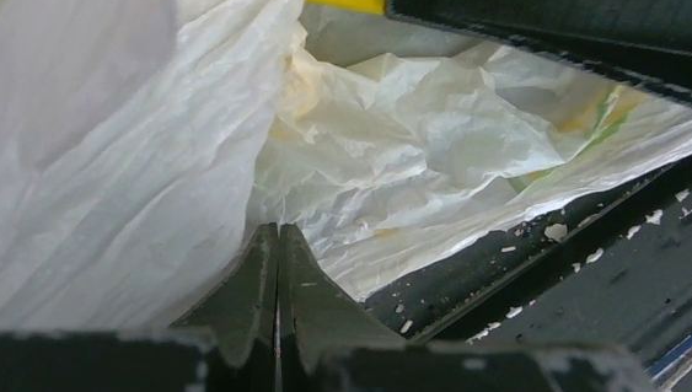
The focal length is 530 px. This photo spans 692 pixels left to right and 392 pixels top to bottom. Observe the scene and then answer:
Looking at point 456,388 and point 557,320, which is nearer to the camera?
point 456,388

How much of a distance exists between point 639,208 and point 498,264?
65 mm

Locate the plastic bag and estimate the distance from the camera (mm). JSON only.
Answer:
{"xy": [125, 122], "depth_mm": 101}

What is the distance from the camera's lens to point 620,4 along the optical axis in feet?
0.354

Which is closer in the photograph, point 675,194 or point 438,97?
point 438,97

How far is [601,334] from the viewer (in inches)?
8.87

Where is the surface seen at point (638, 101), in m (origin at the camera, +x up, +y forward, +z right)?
(0.028, 0.163, 0.084)

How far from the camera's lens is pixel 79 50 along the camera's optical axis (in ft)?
0.331

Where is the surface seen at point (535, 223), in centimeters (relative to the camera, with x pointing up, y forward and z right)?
(-1.0, 21.8, 7.3)

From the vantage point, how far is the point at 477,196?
0.536ft

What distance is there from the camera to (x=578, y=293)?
219 millimetres

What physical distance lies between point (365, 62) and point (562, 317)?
131mm

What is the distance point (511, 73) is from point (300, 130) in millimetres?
73

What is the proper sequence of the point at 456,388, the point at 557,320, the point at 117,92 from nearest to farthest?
the point at 456,388
the point at 117,92
the point at 557,320

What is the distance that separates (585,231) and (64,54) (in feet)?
0.656

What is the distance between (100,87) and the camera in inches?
3.89

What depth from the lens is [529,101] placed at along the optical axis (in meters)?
0.171

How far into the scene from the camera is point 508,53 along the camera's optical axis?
0.166m
